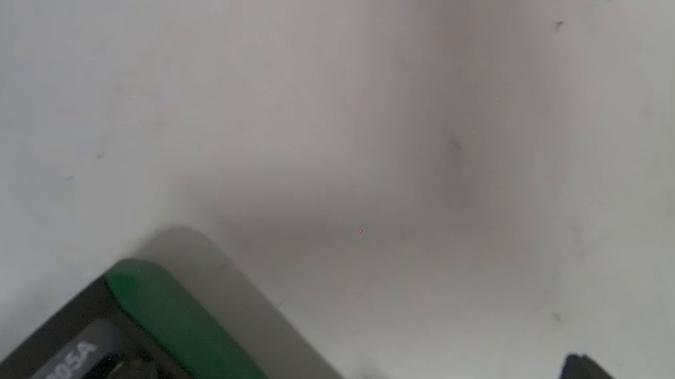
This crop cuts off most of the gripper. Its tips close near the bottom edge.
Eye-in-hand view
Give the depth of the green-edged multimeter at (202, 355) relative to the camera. Around 10.2 cm
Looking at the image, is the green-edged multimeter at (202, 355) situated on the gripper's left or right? Left
